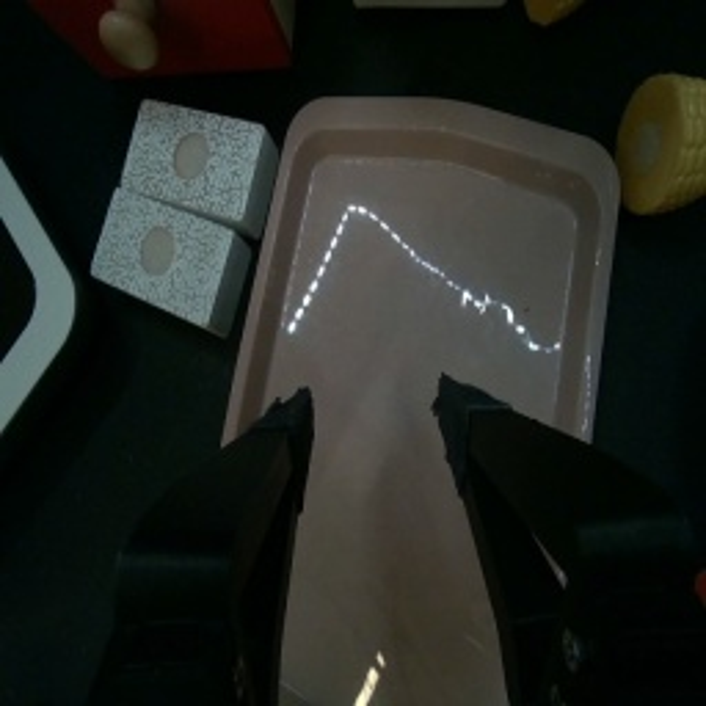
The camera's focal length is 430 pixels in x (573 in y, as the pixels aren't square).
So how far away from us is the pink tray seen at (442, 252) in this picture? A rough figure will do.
Roughly 214 millimetres.
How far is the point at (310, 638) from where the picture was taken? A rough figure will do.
Roughly 201 millimetres.
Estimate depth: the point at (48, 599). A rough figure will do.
Roughly 236 millimetres.
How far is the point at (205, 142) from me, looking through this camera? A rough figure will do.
Roughly 234 millimetres.
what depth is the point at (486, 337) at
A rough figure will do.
Roughly 203 millimetres.
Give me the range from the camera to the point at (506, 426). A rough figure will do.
Roughly 106 millimetres.
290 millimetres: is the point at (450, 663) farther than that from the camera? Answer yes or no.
No.
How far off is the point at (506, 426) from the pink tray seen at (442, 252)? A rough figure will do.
Roughly 119 millimetres.
